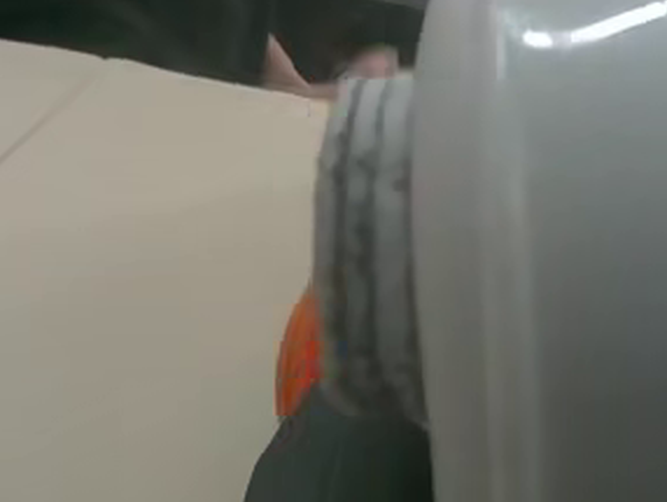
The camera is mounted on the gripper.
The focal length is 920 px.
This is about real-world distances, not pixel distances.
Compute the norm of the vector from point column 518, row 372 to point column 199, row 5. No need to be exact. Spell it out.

Ninety-two centimetres.

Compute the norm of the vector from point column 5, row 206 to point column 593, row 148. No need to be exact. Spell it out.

Forty-two centimetres.

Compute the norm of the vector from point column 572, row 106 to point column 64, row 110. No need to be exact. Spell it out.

Fifty-three centimetres.

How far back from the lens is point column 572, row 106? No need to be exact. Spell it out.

Six centimetres.

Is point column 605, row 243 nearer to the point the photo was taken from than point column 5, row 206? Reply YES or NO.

YES.

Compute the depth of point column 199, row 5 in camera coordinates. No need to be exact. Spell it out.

Ninety-four centimetres.

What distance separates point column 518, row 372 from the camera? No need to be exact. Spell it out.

Six centimetres.

